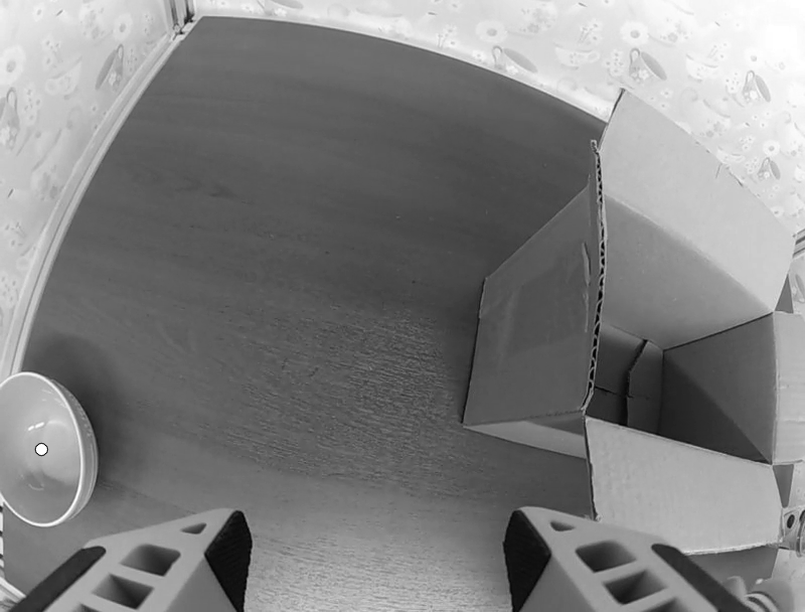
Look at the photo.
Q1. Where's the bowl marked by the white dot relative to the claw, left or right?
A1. left

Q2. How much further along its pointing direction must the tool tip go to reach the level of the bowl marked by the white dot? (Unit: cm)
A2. 11.3 cm

